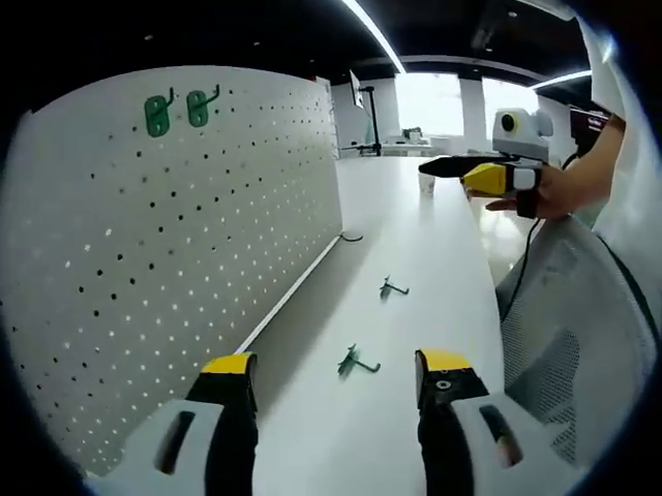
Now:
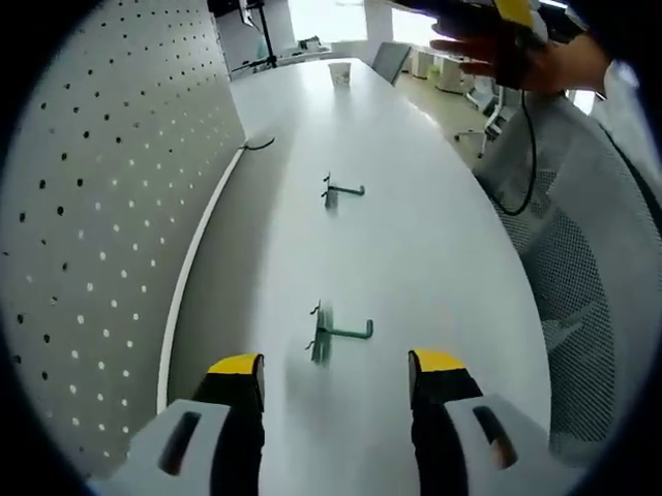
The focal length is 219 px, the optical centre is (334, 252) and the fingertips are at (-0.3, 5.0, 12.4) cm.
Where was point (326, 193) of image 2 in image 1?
[383, 288]
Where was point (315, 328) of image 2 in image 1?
[346, 355]
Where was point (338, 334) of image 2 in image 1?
[359, 364]
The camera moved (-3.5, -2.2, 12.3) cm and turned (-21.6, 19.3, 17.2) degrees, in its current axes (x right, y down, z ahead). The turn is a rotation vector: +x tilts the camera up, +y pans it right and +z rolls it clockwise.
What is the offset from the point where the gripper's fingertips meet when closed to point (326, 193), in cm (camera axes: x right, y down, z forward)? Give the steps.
Same point in image 1: (383, 288)
Lens distortion: too large to triangulate
Depth: about 22.2 cm
Right of the camera = (x - centre x) * depth / focal length = (326 - 334) * 22.2 / 219 = -0.8 cm
Down from the camera = (y - centre y) * depth / focal length = (193 - 252) * 22.2 / 219 = -6.0 cm
Offset = (right, down, depth) - fingertips = (-0.8, -6.0, 22.2) - (-0.3, 5.0, 12.4) = (-0.5, -11.0, 9.8) cm
If I closed now, would that point be between the fingertips? no
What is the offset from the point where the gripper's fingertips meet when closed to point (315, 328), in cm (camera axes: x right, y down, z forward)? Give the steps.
Same point in image 1: (346, 355)
Lens distortion: too large to triangulate
Depth: about 13.6 cm
Right of the camera: about -1.2 cm
Down from the camera: about 4.9 cm
Offset = (right, down, depth) - fingertips = (-1.2, 4.9, 13.6) - (-0.3, 5.0, 12.4) = (-0.9, -0.1, 1.2) cm
If I closed now, would that point be between the fingertips? maybe
